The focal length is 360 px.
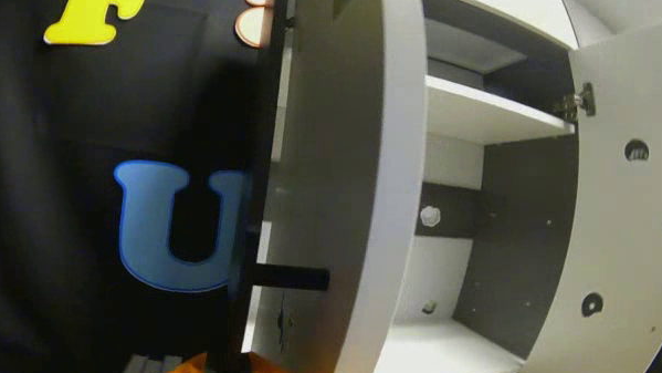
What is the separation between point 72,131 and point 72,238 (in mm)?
173

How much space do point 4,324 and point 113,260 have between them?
0.256 m

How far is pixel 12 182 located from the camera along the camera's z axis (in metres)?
0.351

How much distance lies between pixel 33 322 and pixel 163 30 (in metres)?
0.546

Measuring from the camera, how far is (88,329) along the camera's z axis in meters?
0.381

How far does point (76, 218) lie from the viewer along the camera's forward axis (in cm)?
38.3

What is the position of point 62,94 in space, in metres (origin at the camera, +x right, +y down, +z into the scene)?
(-0.366, -0.155, 0.376)

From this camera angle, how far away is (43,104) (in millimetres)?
367

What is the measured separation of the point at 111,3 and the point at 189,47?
0.544 ft

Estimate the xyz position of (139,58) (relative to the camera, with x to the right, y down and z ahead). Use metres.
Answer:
(-0.253, -0.209, 0.410)

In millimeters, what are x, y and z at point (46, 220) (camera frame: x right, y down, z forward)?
(-384, 56, 369)

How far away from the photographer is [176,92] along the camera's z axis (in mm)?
423

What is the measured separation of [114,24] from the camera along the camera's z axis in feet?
1.308

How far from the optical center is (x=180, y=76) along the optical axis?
424 millimetres

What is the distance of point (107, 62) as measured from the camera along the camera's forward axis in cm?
39.6

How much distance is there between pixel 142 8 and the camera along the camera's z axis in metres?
0.411

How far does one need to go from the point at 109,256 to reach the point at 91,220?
6.2 cm

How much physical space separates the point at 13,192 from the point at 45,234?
9.0cm
